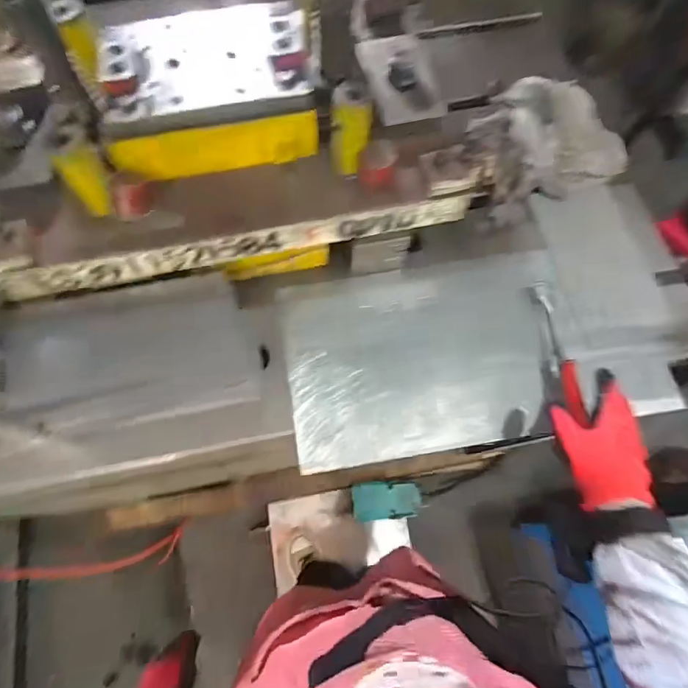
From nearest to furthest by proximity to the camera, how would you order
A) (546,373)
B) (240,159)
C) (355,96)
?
(355,96), (240,159), (546,373)

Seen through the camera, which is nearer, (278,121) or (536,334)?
(278,121)

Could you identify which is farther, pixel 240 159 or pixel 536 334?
pixel 536 334

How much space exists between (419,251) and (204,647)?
1.352 metres

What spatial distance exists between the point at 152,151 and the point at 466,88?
0.622 meters

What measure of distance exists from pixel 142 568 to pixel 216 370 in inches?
40.35

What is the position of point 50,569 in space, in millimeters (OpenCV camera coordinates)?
(-917, 702, 1336)

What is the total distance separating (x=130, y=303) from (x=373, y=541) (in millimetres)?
1014

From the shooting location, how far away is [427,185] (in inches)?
20.74

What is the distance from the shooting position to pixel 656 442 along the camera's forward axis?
4.932ft

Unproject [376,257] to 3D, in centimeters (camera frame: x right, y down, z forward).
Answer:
(4.5, -12.0, 61.4)

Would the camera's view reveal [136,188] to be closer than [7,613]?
Yes

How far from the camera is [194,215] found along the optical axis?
0.541 metres

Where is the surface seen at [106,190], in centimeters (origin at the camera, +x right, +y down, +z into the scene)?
(-27.2, -17.5, 49.2)

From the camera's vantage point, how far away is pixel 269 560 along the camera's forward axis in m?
1.337

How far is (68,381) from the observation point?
524 mm

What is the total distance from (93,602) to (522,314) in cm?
145.1

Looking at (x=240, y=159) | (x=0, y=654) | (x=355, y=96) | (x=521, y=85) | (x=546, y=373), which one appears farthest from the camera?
(x=0, y=654)

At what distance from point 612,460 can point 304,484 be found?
0.976 meters

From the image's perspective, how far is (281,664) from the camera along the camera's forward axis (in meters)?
0.430

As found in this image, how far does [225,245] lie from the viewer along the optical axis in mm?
524

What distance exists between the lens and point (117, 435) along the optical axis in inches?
23.60

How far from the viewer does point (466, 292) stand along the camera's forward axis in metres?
0.647
